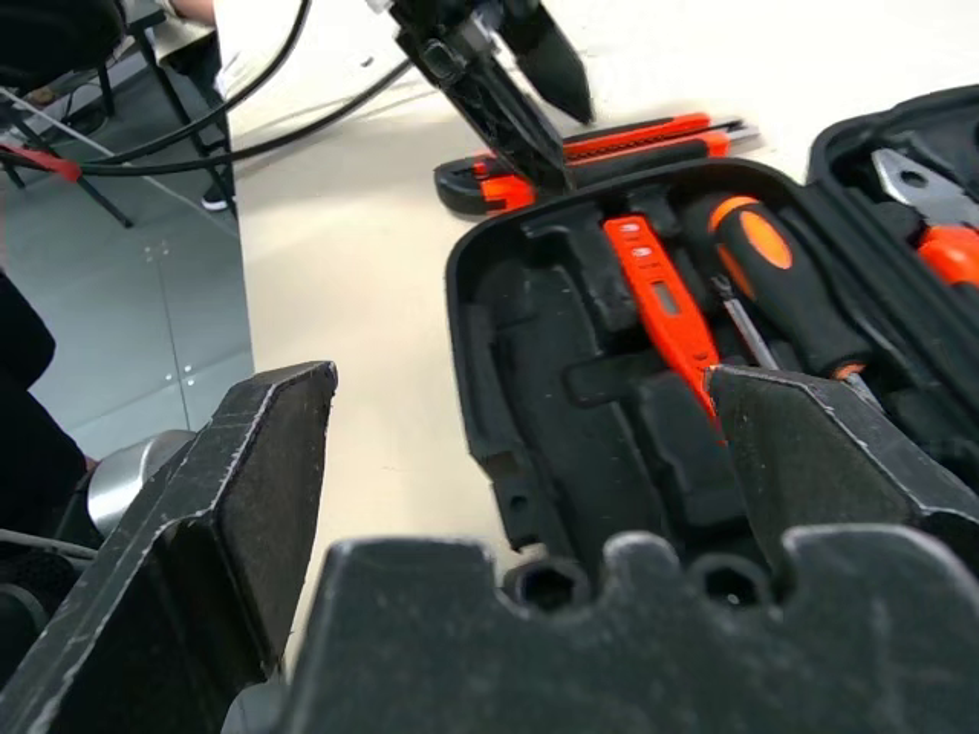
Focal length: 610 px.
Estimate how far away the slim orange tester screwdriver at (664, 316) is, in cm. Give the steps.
Actual span ≈ 2.0 cm
Endpoints: (646, 327), (694, 301)
Apparent span = √((694 - 646)² + (327 - 301)²) = 55 px
Depth = focal length · actual span / apparent span = 610 · 2.0 / 55 = 22.2 cm
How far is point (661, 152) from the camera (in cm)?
27.4
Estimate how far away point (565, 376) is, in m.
0.223
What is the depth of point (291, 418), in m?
0.079
